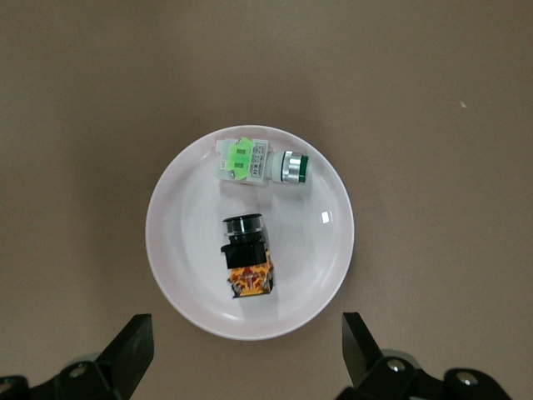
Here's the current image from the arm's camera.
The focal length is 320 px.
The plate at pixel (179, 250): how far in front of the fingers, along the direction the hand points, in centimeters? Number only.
13.8
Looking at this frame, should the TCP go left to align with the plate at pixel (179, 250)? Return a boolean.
True
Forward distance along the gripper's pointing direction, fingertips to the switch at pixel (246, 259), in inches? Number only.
4.0
